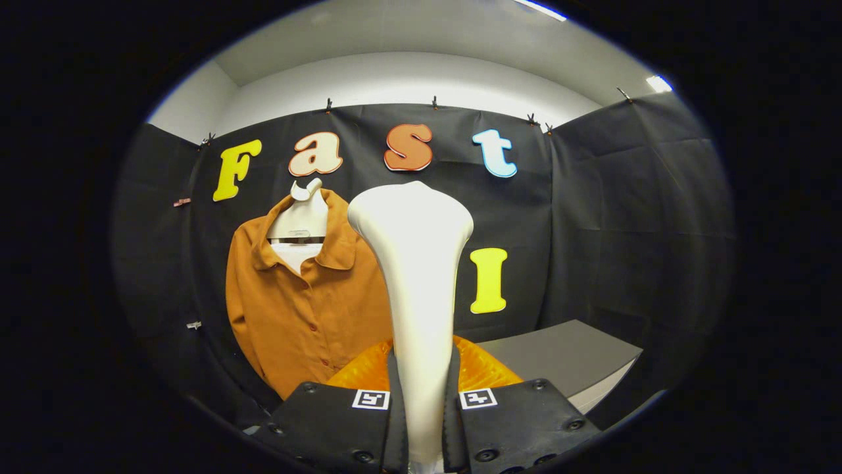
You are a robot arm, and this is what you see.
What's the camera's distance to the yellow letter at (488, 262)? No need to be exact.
34 in
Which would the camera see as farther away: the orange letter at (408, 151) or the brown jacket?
the orange letter
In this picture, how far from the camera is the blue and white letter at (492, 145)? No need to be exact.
34 in
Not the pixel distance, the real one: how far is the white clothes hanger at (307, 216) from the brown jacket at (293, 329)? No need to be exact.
10 in
